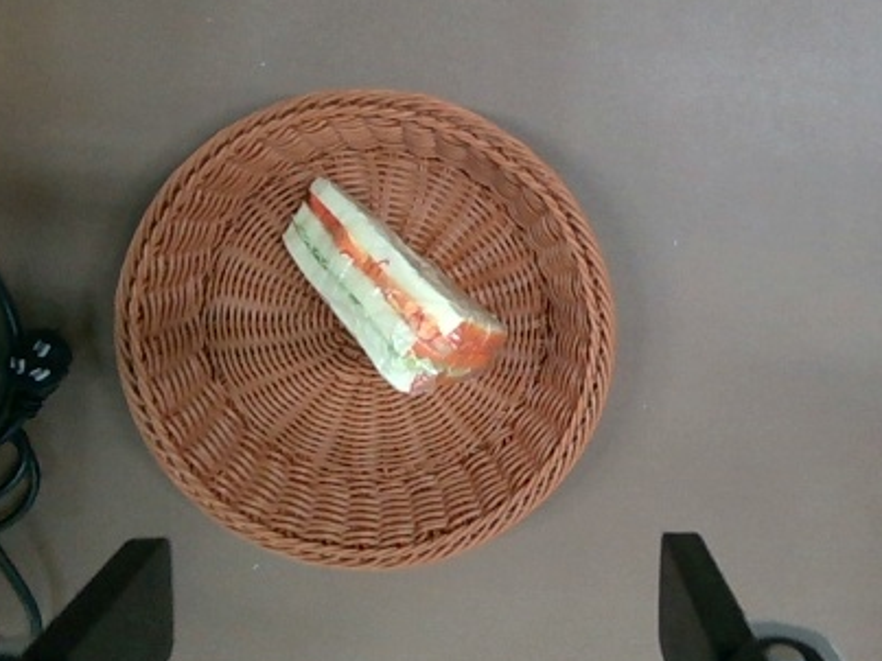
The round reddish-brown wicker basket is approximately 29 centimeters in width.
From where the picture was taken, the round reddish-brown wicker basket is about 54 centimeters away.
